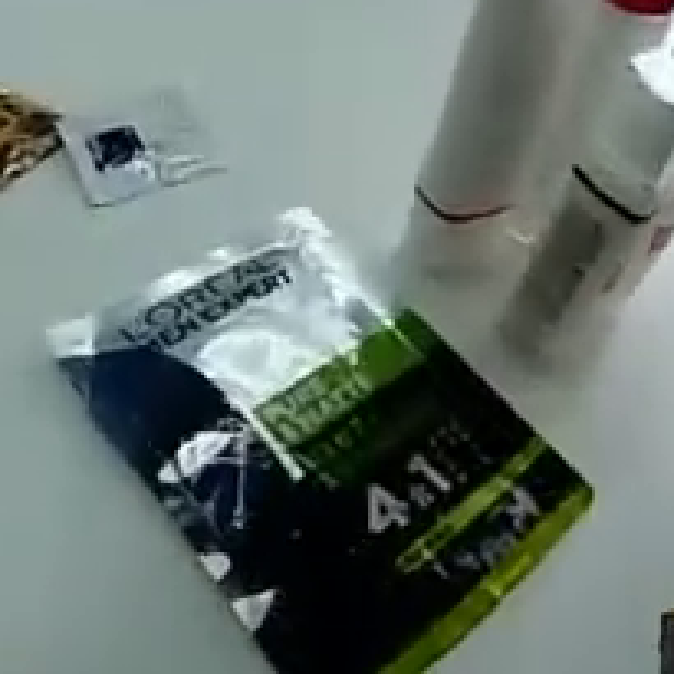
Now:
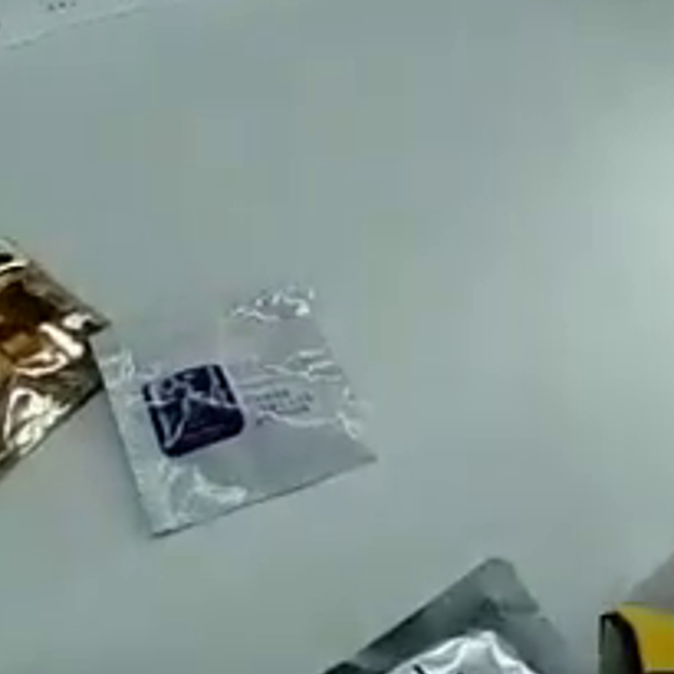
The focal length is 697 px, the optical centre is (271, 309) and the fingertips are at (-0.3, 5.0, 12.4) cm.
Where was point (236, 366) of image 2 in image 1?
[143, 128]
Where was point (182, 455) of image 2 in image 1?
[108, 167]
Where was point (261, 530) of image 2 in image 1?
[157, 203]
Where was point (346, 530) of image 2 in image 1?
[210, 199]
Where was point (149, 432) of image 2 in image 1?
[89, 160]
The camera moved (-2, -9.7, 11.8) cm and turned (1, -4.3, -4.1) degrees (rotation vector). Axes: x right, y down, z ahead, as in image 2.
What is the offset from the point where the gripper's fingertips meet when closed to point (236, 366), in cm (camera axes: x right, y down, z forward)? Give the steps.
Match in image 1: (143, 128)
Lens distortion: small
Corrected for the turn = (143, 128) rotated by (-1, 4.3, 4.1) degrees = (209, 136)
Disparity in y = 136 - 366 = -230 px
Pixels from centre = 136 - 309 = -173 px
Depth = (focal length · move down - pixels from centre · move ahead) / disparity = (697 · (-9.7) - (-173) · 11.8) / (-230) = (-6760.9 - (-2041.4)) / (-230) = -4719.5 / (-230) = 20.5 cm
Right of the camera = (x - centre x) · depth / focal length = (236 - 271) · 20.5 / 697 = -1.0 cm
Down from the camera = (y - centre y) · depth / focal length = (366 - 309) · 20.5 / 697 = 1.7 cm
From the fingertips = (right, down, depth) - fingertips = (-1.0, 1.7, 20.5) - (-0.3, 5.0, 12.4) = (-0.7, -3.3, 8.1) cm
Between the fingers? no
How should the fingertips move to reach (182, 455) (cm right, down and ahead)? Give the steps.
Match in image 1: (108, 167)
Lens distortion: small
Corrected for the turn = (108, 167) rotated by (-1, 4.3, 4.1) degrees = (173, 172)
Disparity in y = 172 - 455 = -283 px
Pixels from centre = 172 - 309 = -137 px
Depth = (focal length · move down - pixels from centre · move ahead) / disparity = (697 · (-9.7) - (-137) · 11.8) / (-283) = (-6760.9 - (-1616.6)) / (-283) = -5144.3 / (-283) = 18.2 cm
Right of the camera = (x - centre x) · depth / focal length = (182 - 271) · 18.2 / 697 = -2.3 cm
Down from the camera = (y - centre y) · depth / focal length = (455 - 309) · 18.2 / 697 = 3.8 cm
From the fingertips = (right, down, depth) - fingertips = (-2.3, 3.8, 18.2) - (-0.3, 5.0, 12.4) = (-2.0, -1.2, 5.8) cm
Between the fingers? no
